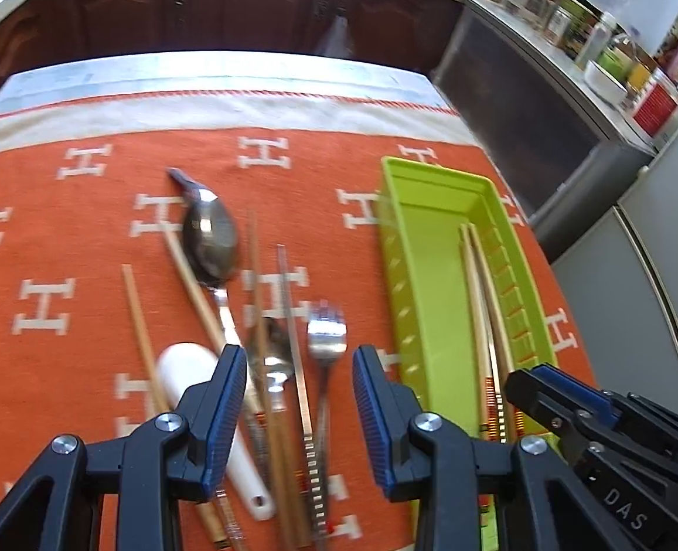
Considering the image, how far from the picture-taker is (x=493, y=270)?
0.31 m

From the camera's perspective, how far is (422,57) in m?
0.95

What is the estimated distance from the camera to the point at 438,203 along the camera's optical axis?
1.097 ft

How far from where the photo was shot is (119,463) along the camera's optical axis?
0.06 metres

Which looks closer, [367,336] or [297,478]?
[297,478]

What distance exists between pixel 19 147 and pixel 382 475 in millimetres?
419

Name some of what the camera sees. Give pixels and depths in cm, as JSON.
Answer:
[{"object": "orange cloth", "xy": [35, 251], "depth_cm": 20.7}]

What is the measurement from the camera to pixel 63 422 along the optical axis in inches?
6.38

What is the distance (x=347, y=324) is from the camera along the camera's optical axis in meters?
0.26

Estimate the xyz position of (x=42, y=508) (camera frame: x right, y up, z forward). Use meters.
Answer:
(-0.058, -0.050, 0.043)

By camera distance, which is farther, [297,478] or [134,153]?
[134,153]

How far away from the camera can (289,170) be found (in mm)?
317

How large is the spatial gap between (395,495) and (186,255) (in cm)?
21.1

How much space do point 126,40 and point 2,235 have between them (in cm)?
74.8

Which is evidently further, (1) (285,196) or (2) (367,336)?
(1) (285,196)

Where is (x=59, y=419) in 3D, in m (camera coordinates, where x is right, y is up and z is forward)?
(-0.170, -0.094, 0.162)

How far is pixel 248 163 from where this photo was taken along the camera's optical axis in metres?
0.31

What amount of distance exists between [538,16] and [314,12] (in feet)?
2.16
